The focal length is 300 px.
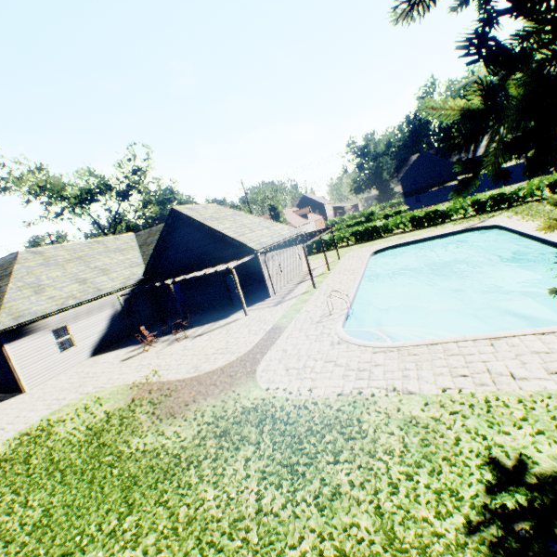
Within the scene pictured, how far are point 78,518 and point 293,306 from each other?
12201 millimetres

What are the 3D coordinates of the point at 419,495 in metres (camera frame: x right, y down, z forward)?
(2.17, 3.35, 4.56)

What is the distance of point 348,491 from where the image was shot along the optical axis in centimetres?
495

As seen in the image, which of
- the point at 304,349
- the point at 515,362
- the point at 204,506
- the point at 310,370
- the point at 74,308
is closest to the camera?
the point at 204,506

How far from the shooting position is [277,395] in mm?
8490

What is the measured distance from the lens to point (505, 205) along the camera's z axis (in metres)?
30.5

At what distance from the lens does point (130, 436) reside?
28.3 feet

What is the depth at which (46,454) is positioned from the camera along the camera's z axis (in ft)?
29.0

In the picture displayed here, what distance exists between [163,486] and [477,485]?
230 inches

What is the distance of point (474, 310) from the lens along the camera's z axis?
15135 mm

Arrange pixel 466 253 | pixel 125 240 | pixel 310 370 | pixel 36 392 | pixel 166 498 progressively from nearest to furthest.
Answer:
1. pixel 166 498
2. pixel 310 370
3. pixel 36 392
4. pixel 466 253
5. pixel 125 240

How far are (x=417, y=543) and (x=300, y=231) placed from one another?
25.7 meters

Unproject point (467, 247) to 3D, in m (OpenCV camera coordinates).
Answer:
(16.15, -2.66, 25.08)

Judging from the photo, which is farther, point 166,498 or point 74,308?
point 74,308

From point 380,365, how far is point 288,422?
3.12 m

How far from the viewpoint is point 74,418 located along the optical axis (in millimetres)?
10862

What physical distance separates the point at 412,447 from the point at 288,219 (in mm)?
58722

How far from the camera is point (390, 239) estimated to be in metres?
31.3

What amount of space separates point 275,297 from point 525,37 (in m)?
18.7

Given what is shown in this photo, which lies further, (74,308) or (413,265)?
(413,265)

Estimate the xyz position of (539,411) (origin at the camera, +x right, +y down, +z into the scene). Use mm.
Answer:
(4809, 2450, 5382)

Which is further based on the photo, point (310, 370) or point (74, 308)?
point (74, 308)

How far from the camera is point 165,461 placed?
701 cm
